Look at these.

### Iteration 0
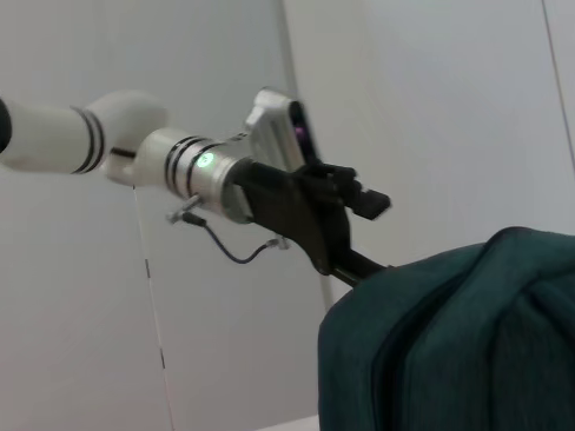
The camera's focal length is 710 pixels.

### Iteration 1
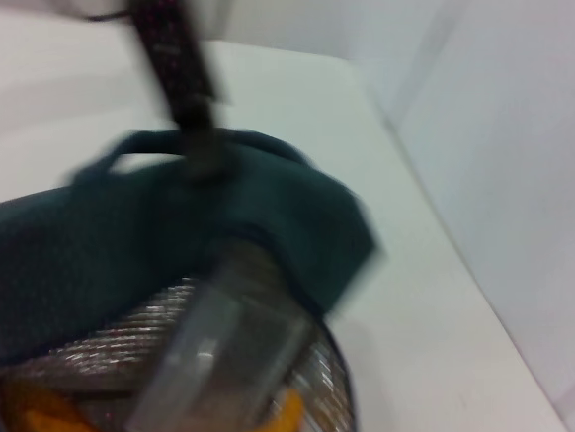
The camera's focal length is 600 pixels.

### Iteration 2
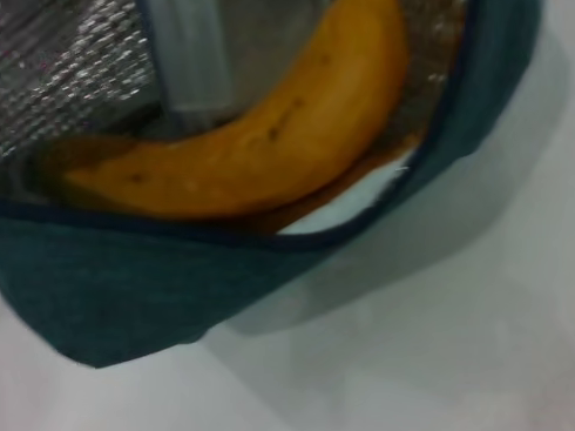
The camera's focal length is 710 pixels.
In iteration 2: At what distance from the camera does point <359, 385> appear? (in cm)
26.8
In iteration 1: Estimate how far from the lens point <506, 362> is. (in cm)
52.7
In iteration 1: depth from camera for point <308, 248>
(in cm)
29.9
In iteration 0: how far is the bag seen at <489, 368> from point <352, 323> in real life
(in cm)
6.7
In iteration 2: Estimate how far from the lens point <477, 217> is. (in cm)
27.9
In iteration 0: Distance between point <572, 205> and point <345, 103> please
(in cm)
56.8
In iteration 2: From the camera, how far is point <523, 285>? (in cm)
26.5
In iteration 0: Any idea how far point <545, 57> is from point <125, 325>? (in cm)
99.9
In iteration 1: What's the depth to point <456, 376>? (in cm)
50.0
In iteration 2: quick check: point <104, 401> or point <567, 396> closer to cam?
point <567, 396>
